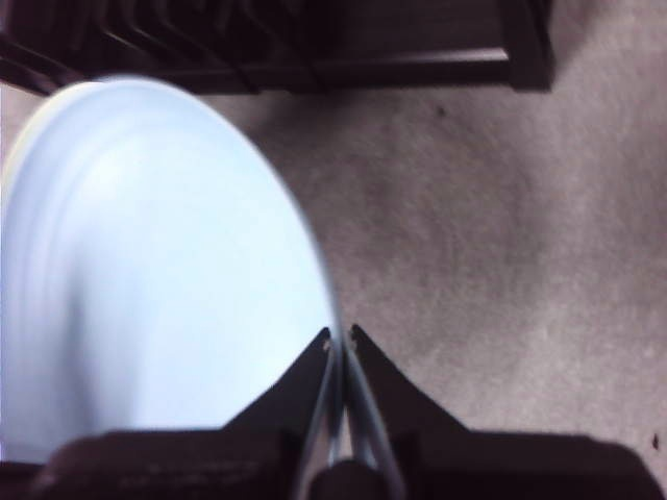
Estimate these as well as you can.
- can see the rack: Yep
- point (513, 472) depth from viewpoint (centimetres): 5.3
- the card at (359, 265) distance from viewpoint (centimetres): Not found
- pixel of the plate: (147, 282)
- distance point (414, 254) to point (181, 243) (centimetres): 11.2
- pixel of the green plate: Not visible
